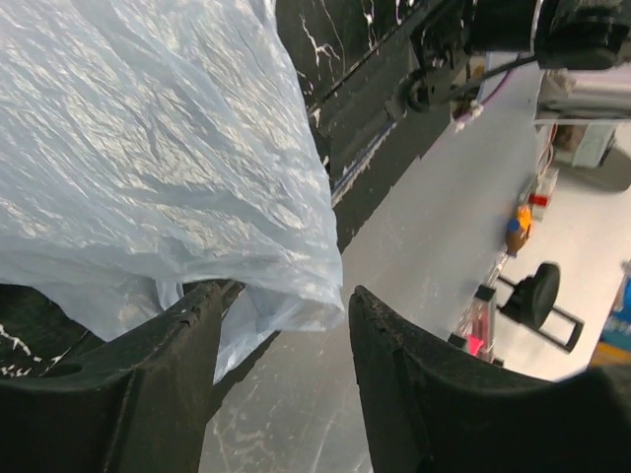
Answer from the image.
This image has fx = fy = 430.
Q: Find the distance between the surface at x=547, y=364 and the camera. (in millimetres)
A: Its depth is about 2163 mm.
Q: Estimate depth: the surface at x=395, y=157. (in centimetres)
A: 37.3 cm or so.
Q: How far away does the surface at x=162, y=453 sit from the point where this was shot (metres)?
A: Estimated at 0.081 m.
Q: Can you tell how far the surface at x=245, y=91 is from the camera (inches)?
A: Depth: 8.0 in.
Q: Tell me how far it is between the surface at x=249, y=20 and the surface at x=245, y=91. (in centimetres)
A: I'd say 3.3 cm.
